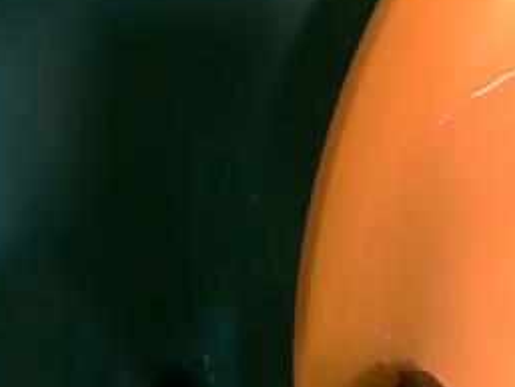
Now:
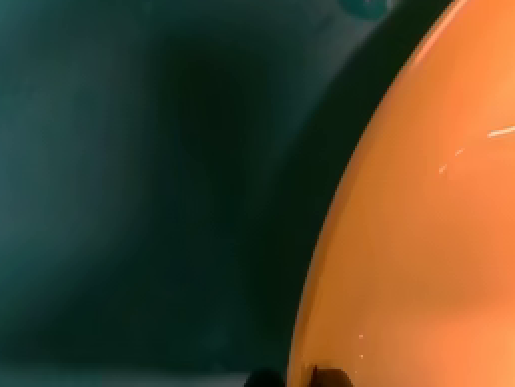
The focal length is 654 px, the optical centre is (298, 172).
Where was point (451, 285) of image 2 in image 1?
[370, 267]
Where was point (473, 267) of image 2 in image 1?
[393, 246]
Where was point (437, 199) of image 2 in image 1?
[347, 174]
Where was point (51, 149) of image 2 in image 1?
out of view
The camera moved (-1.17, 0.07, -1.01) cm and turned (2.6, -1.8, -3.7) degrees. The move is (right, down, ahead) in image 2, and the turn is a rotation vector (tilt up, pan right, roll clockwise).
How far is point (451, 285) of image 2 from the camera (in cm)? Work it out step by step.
Match in image 1: (370, 267)
Lens distortion: small
With the camera's turn undone = (370, 267) rotated by (-2.6, 1.8, 3.7) degrees = (384, 303)
Parallax in x = 384 - 451 = -67 px
Pixels from centre = 384 - 298 = 86 px
Depth = (focal length · move right - pixels from centre · move ahead) / parallax = (654 · (-1.17) - 86 · (-1.01)) / (-67) = (-765.18 - (-86.86)) / (-67) = -678.32 / (-67) = 10.1 cm
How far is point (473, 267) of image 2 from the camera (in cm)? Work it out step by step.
Match in image 1: (393, 246)
Lens distortion: small
With the camera's turn undone = (393, 246) rotated by (-2.6, 1.8, 3.7) degrees = (409, 283)
Parallax in x = 409 - 473 = -64 px
Pixels from centre = 409 - 298 = 111 px
Depth = (focal length · move right - pixels from centre · move ahead) / parallax = (654 · (-1.17) - 111 · (-1.01)) / (-64) = (-765.18 - (-112.11)) / (-64) = -653.07 / (-64) = 10.2 cm
